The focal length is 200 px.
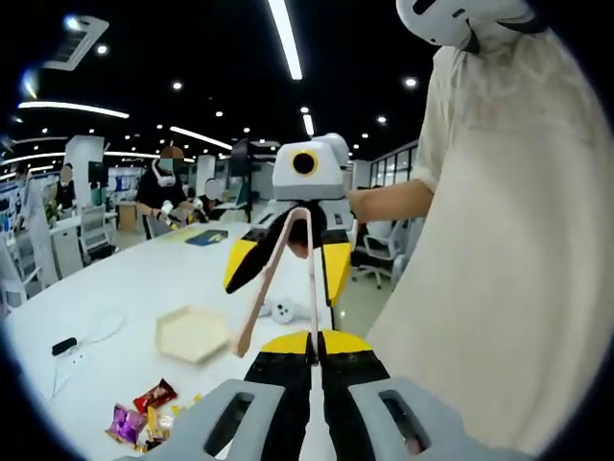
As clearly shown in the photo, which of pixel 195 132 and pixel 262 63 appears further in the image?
pixel 195 132

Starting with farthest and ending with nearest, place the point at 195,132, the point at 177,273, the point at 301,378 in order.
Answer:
the point at 195,132 → the point at 177,273 → the point at 301,378

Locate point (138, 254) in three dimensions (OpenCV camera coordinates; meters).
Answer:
(-0.944, 0.105, 0.817)

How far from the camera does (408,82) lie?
1.990m

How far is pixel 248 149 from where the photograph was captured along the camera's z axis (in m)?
1.756

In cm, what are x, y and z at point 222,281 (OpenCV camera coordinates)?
(-33.9, 18.0, 71.4)

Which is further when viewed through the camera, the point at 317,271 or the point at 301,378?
the point at 317,271

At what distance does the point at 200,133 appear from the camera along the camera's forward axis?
4498 mm

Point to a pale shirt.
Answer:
[480,240]

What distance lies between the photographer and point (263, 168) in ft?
18.665

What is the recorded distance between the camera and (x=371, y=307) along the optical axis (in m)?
1.907

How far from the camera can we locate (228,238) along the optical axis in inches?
50.37

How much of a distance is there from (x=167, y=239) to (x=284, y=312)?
107.3 cm

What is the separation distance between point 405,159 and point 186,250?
16.819 feet

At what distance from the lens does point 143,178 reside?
1087 mm

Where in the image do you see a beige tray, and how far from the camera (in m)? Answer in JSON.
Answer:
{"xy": [190, 331], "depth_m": 0.418}

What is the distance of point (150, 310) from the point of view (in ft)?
1.471

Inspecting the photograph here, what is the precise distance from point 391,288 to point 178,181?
250.3 centimetres

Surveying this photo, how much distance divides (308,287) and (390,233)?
189.5 centimetres
